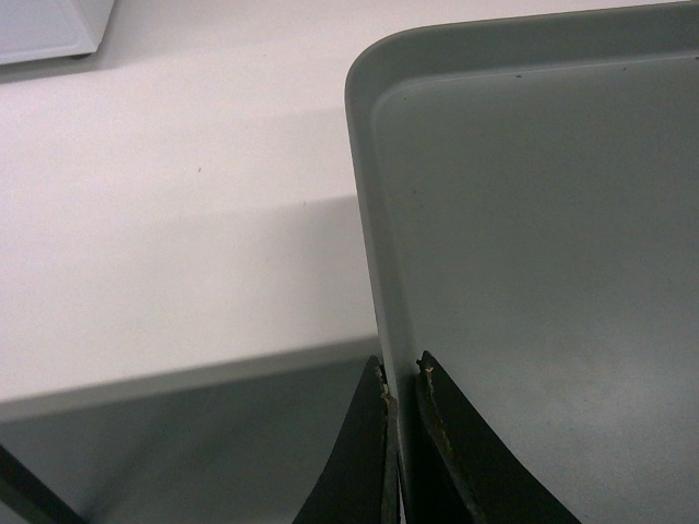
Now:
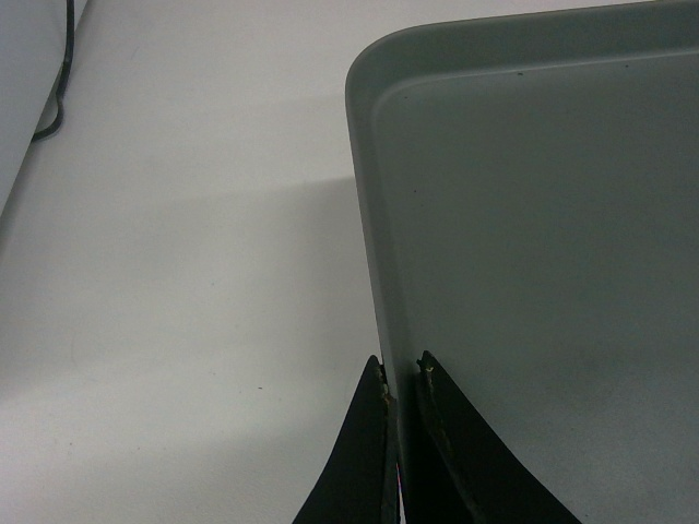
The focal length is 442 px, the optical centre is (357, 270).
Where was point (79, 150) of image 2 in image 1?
out of view
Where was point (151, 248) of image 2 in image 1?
[205, 26]
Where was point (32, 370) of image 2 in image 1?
[149, 66]
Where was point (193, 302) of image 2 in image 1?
[231, 43]
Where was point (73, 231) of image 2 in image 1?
[159, 21]
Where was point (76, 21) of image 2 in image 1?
out of view
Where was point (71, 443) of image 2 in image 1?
[174, 86]
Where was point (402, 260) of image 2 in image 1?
moved
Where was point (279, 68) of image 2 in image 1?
out of view
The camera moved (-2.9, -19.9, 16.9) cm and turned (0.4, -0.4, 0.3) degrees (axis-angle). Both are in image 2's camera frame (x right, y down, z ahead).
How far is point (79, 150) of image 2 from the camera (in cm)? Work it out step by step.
Same point in image 1: out of view, so can't triangulate
Depth ≈ 26.4 cm
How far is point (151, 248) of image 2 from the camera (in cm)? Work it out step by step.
Same point in image 1: (205, 26)
Lens distortion: small
Corrected for the turn = (205, 26) rotated by (-0.4, 0.4, -0.3) degrees = (208, 31)
Parallax in y = 31 − 248 = -217 px
Pixels from centre = 31 − 270 = -239 px
Depth = (focal length × move down − pixels from centre × move ahead) ÷ parallax = (442 × (-19.9) − (-239) × 16.9) ÷ (-217) = (-8795.8 − (-4039.1)) ÷ (-217) = -4756.7 ÷ (-217) = 21.9 cm
